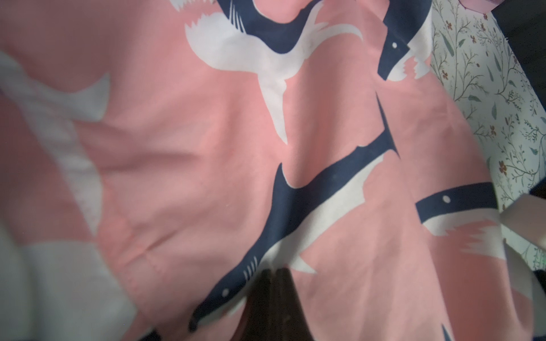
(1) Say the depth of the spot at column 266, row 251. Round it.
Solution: The spot at column 266, row 251 appears at a camera distance of 0.09 metres.
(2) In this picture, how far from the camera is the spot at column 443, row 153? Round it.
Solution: The spot at column 443, row 153 is at a depth of 0.14 metres.
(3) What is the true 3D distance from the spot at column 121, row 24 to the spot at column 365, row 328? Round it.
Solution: Between the spot at column 121, row 24 and the spot at column 365, row 328, the distance is 0.16 metres.
